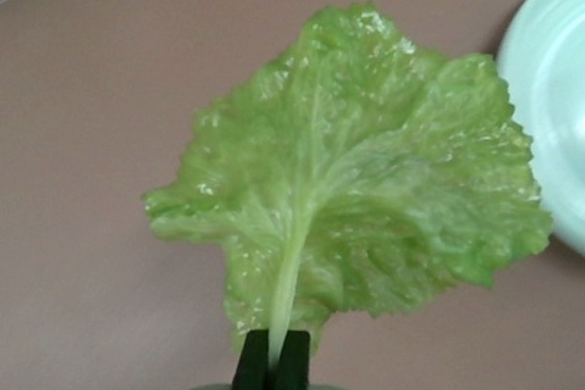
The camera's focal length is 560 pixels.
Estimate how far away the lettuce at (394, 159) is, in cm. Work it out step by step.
Actual size ≈ 10.9 cm
Edge pixels: (225, 299), (497, 75)
Size in pixels = √((497 − 225)² + (299 − 75)²) = 352 px
Depth = focal length × actual size / size in pixels = 560 × 10.9 / 352 = 17.3 cm
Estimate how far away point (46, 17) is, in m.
0.38
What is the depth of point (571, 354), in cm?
31.9
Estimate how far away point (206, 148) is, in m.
0.18
